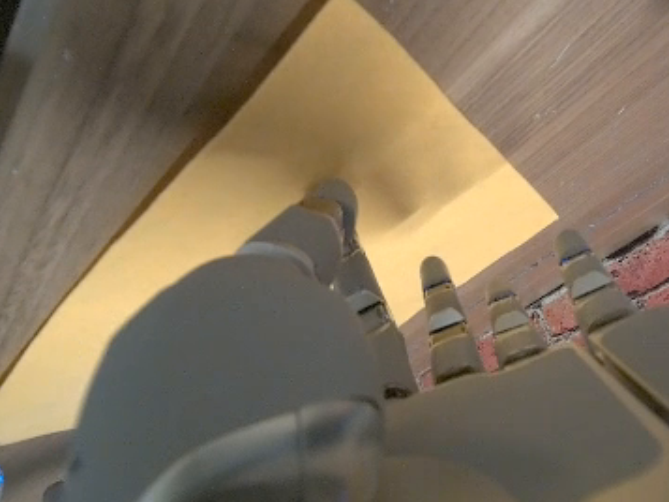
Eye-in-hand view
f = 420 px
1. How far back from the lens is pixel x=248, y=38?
11.9cm
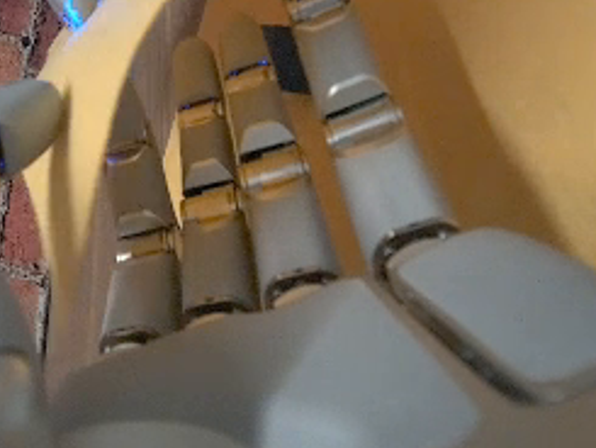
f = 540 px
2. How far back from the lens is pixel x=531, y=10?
15.2cm
